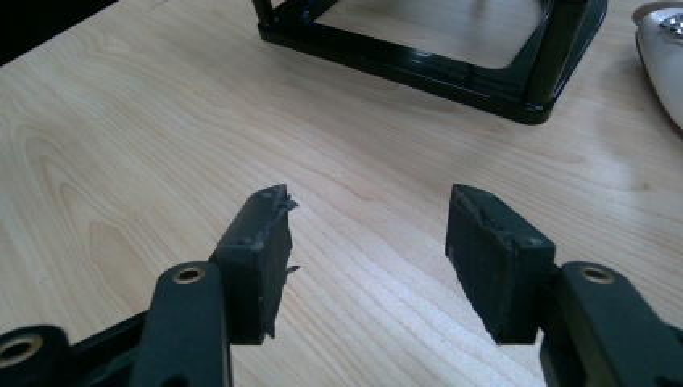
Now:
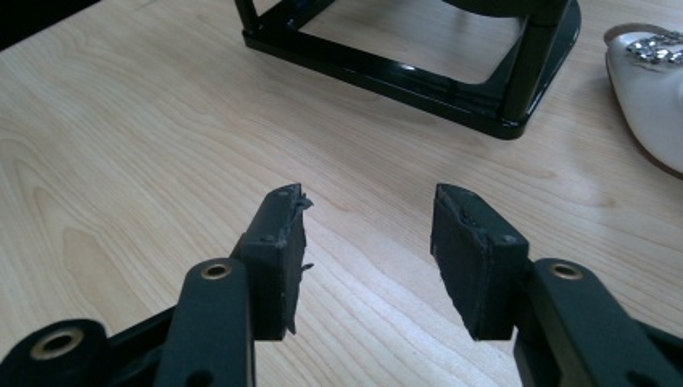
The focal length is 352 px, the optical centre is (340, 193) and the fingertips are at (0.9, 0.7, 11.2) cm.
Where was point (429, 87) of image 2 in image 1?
[448, 74]
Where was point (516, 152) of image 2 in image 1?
[542, 137]
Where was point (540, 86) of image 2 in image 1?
[566, 68]
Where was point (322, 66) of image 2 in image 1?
[339, 57]
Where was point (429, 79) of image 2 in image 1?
[448, 66]
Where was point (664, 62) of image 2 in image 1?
out of view
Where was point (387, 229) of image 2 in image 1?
[411, 217]
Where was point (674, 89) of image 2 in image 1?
out of view
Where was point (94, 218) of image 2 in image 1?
[118, 212]
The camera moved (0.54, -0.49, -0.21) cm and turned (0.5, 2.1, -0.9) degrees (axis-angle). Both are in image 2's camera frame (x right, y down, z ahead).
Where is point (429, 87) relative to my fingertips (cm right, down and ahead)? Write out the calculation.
Same point in image 1: (448, 74)
Lens distortion: small
Corrected for the turn = (448, 74) rotated by (-0.5, -2.1, 0.9) degrees = (436, 80)
Shift in x = 436 - 429 = 7 px, too small to triangulate
Depth by eye ≈ 25.5 cm
Right of the camera = (x - centre x) * depth / focal length = (429 - 340) * 25.5 / 352 = 6.4 cm
Down from the camera = (y - centre y) * depth / focal length = (87 - 193) * 25.5 / 352 = -7.7 cm
From the fingertips = (right, down, depth) - fingertips = (6.4, -7.7, 25.5) - (0.9, 0.7, 11.2) = (5.5, -8.4, 14.3) cm
Between the fingers? no
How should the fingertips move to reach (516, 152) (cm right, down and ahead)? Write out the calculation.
Same point in image 1: (542, 137)
Lens distortion: small
Corrected for the turn = (542, 137) rotated by (-0.5, -2.1, 0.9) degrees = (526, 144)
Shift in x = 526 - 516 = 10 px
Pixels from centre = 526 - 340 = 186 px
Depth = (focal length * move right - pixels from centre * move ahead) / shift = (352 * 0.54 - 186 * (-0.21)) / 10 = (190.08 - (-39.06)) / 10 = 229.14 / 10 = 22.9 cm
Right of the camera = (x - centre x) * depth / focal length = (516 - 340) * 22.9 / 352 = 11.4 cm
Down from the camera = (y - centre y) * depth / focal length = (152 - 193) * 22.9 / 352 = -2.7 cm
From the fingertips = (right, down, depth) - fingertips = (11.4, -2.7, 22.9) - (0.9, 0.7, 11.2) = (10.5, -3.4, 11.7) cm
Between the fingers? no
